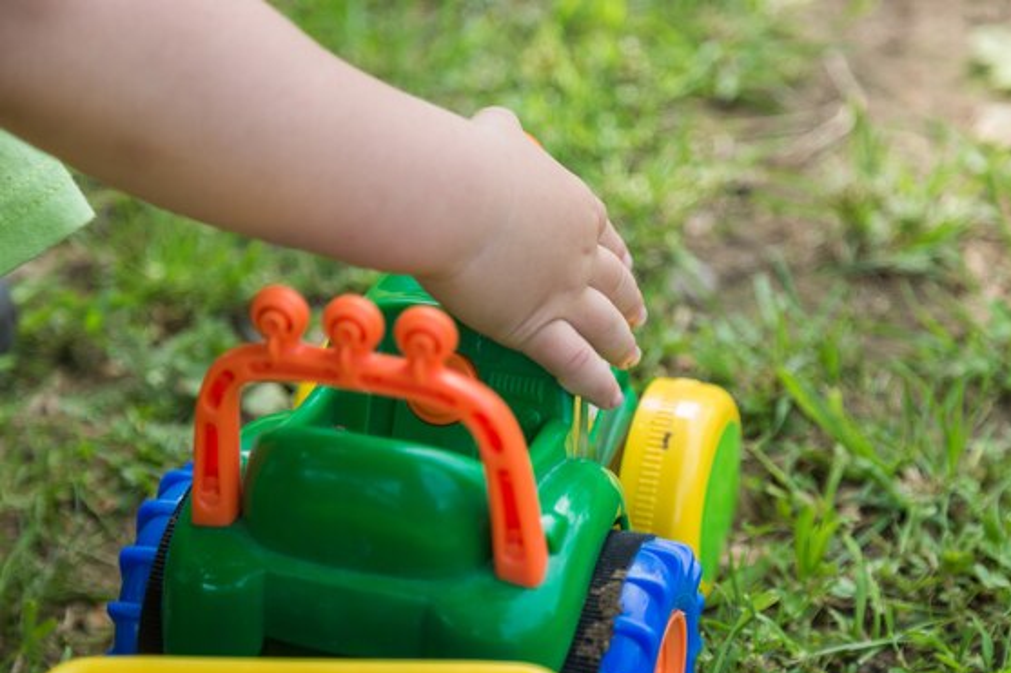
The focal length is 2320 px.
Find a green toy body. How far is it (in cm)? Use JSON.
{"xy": [394, 528], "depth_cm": 71.1}
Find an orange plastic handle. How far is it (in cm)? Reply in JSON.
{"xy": [367, 376], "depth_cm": 68.2}
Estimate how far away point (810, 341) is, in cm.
105.3
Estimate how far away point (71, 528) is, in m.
0.963
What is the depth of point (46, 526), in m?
0.961
